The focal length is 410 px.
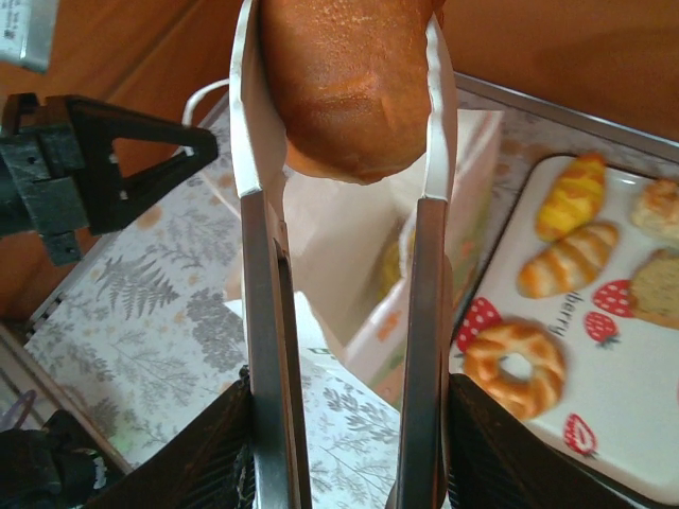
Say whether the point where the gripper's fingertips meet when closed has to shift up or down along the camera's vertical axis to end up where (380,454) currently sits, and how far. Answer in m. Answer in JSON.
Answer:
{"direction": "down", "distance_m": 0.189}

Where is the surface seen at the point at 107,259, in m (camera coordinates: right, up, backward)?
(-0.377, -0.001, -0.662)

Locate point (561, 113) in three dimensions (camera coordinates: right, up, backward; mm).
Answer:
(316, 207, -587)

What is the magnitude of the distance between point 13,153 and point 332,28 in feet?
0.497

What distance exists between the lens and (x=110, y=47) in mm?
597

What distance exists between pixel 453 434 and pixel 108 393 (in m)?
0.615

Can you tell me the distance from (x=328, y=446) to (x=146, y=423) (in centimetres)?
24.8

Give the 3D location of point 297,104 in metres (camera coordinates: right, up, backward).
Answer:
(-0.014, 0.050, -0.134)

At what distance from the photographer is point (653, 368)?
0.434 m

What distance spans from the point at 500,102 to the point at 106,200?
570 millimetres

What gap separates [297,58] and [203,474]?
118 mm

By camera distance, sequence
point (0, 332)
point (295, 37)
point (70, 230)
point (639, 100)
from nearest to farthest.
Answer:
point (295, 37) → point (70, 230) → point (639, 100) → point (0, 332)

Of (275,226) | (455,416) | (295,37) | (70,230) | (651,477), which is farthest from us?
(651,477)

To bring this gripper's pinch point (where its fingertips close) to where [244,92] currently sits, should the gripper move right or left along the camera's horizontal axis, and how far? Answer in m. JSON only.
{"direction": "left", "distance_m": 0.029}

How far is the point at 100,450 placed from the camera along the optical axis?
0.530 meters

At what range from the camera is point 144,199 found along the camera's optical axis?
24.0 cm

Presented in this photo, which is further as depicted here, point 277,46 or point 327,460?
point 327,460

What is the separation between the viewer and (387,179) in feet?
1.474

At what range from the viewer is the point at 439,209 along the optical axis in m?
0.099

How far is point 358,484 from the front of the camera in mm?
458

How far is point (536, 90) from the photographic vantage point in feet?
2.002

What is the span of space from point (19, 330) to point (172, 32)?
541 mm

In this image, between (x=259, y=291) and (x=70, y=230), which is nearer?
(x=259, y=291)

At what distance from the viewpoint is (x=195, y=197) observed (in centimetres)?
66.9

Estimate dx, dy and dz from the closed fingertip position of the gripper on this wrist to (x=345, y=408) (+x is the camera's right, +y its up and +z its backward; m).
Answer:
(0.003, -0.147, -0.396)

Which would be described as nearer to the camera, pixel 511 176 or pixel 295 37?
pixel 295 37

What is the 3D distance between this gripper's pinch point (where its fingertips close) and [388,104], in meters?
0.090
